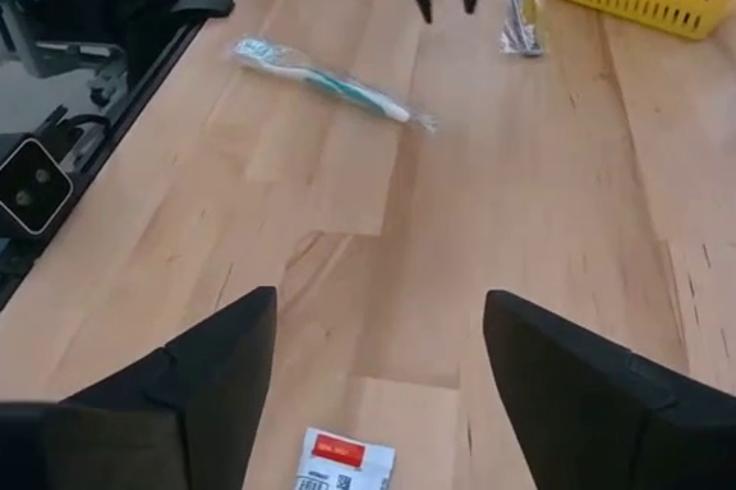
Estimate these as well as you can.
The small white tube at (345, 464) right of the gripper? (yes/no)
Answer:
no
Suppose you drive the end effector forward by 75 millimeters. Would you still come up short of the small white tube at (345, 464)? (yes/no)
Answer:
no
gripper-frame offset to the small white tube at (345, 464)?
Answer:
left by 10 millimeters, down by 99 millimeters, forward by 50 millimeters
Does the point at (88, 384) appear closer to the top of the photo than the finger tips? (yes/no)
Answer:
no
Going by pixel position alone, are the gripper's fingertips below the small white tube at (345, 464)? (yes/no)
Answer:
no
